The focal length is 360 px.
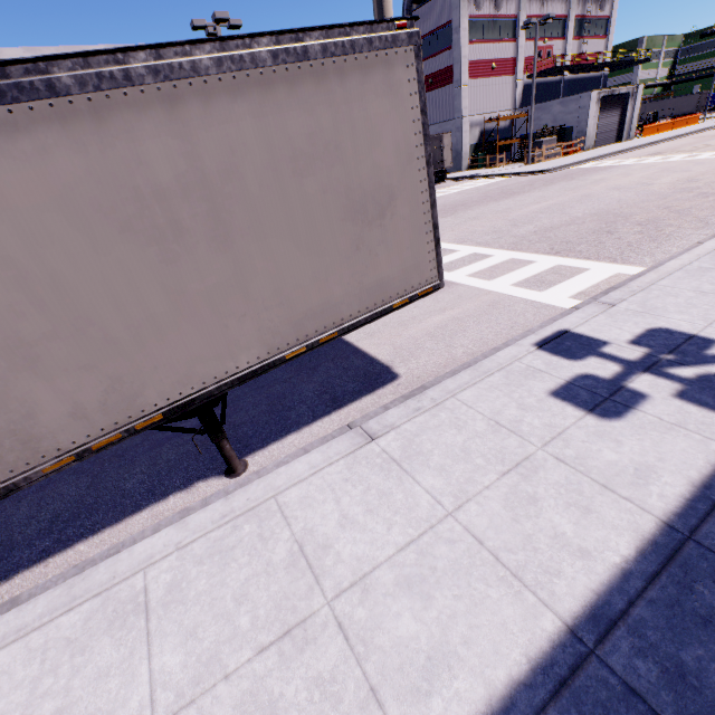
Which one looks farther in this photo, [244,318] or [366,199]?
[366,199]

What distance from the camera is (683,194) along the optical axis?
1366 cm

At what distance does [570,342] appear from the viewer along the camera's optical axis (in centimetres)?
538

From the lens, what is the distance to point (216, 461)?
472 centimetres

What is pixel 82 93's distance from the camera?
2516mm

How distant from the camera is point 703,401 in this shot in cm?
390

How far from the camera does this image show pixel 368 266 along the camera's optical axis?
4215mm

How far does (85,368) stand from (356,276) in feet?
9.16

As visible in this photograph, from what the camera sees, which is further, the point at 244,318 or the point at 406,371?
the point at 406,371

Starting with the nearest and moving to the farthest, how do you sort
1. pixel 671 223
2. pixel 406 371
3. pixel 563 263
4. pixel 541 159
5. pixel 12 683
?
pixel 12 683 < pixel 406 371 < pixel 563 263 < pixel 671 223 < pixel 541 159

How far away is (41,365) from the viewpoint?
2.94 metres

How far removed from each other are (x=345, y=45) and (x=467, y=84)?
134 feet

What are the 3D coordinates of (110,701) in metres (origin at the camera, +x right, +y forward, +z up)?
(-1.67, 2.41, -2.32)

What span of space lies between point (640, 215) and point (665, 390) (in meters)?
11.3

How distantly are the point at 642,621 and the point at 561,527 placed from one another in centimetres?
72

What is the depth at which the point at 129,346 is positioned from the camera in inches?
127

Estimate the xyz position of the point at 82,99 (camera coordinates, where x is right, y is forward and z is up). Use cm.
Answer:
(-195, 254, 183)

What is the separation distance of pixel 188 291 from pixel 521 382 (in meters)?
4.09

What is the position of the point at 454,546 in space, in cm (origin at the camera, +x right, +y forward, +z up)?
(80, 295, -156)

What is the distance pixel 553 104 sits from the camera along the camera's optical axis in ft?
117

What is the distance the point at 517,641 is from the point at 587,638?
0.43 m

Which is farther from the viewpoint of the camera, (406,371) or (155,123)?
(406,371)

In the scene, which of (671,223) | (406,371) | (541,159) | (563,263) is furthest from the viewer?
(541,159)
